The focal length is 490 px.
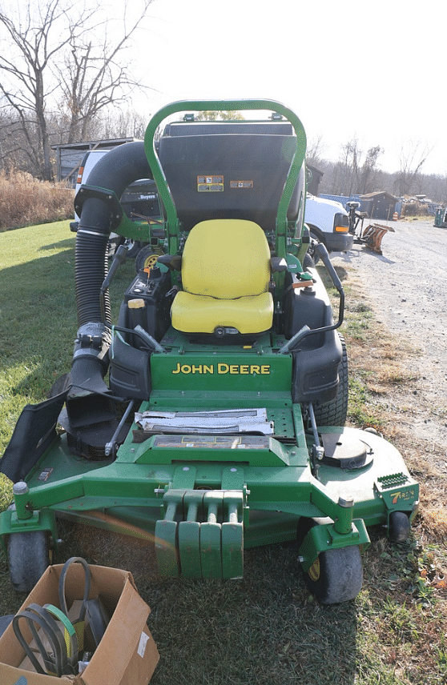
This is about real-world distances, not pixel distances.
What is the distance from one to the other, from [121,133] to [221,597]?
4759 centimetres

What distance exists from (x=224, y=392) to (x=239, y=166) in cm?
183

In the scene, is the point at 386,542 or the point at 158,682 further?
the point at 386,542

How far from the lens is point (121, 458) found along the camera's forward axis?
2.68m

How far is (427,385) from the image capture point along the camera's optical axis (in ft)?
16.0

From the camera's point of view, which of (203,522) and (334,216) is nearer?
(203,522)

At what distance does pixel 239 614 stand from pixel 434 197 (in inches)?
2539

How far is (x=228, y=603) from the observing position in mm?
2488

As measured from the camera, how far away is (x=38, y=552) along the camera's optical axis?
247cm

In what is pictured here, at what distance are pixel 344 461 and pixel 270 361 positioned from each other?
750 millimetres

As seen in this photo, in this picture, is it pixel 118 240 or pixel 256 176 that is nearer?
pixel 256 176

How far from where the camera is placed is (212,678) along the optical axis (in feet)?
6.97

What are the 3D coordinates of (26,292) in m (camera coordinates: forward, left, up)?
(8.05, 3.22, 0.82)

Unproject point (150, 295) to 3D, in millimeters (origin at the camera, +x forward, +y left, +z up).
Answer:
(3555, 530, 339)

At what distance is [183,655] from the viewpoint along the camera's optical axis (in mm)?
2213

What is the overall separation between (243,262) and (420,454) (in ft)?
6.43

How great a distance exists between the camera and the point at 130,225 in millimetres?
5012

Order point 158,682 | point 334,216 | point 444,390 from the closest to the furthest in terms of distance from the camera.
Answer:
point 158,682 < point 444,390 < point 334,216

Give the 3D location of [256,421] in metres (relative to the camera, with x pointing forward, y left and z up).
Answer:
(2.92, -0.20, -0.47)

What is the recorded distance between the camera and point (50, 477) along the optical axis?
114 inches

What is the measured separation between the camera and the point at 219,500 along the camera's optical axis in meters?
2.28

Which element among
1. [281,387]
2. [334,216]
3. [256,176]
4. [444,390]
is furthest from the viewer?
[334,216]

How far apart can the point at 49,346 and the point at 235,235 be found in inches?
122
